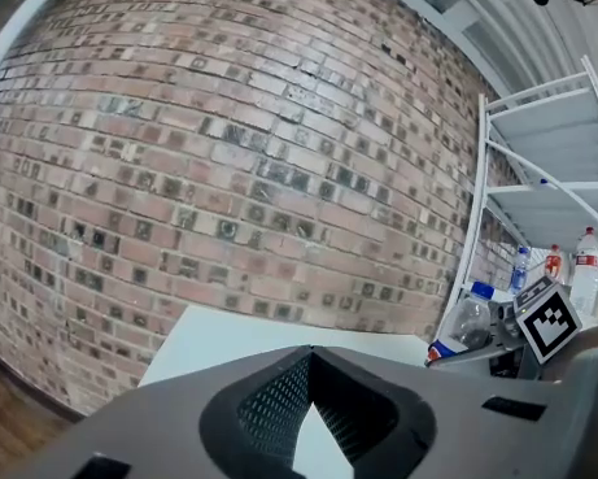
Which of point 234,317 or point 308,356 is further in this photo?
point 234,317

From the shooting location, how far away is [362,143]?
1.786 feet

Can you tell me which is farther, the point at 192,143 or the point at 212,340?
the point at 192,143

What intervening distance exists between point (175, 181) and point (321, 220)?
1.279 ft

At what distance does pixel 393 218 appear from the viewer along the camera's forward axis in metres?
0.589

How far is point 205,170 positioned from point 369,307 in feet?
2.042

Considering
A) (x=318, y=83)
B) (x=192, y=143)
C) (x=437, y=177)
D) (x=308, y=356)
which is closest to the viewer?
(x=308, y=356)

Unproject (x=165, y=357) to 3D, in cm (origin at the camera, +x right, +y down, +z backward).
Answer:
(-22.3, 19.2, -26.1)

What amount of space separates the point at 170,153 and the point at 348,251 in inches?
21.57

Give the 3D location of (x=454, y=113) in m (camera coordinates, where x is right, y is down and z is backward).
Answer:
(0.692, -0.579, -0.640)

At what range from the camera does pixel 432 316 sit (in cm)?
68.0

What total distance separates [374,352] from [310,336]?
197 mm

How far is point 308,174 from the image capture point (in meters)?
0.514

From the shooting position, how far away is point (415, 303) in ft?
2.119

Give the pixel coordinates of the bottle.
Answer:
(470,318)

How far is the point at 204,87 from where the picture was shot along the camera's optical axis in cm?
42.9

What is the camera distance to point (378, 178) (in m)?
0.566

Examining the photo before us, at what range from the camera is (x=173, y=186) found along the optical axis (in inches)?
17.19
